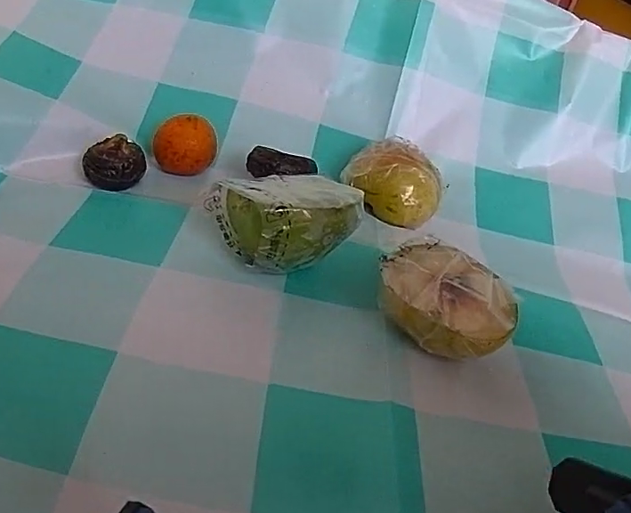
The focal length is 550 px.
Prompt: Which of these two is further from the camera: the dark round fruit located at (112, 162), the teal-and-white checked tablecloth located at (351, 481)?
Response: the dark round fruit

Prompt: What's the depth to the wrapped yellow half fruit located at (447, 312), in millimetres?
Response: approx. 217 mm

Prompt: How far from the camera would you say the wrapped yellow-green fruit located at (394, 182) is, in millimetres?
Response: approx. 323 mm

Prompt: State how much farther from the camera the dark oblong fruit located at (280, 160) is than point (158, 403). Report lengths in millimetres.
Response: approx. 132 mm

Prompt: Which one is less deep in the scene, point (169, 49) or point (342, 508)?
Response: point (342, 508)

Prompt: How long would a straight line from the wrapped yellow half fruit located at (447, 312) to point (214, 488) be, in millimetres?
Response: approx. 115 mm

